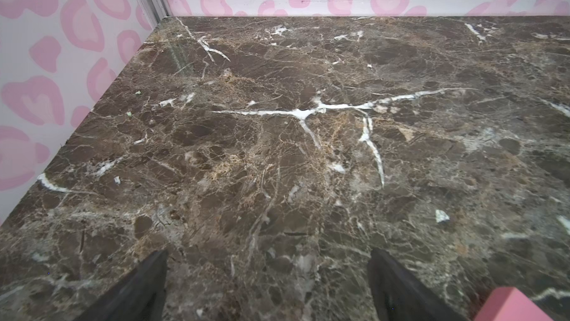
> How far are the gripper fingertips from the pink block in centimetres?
14.6 centimeters
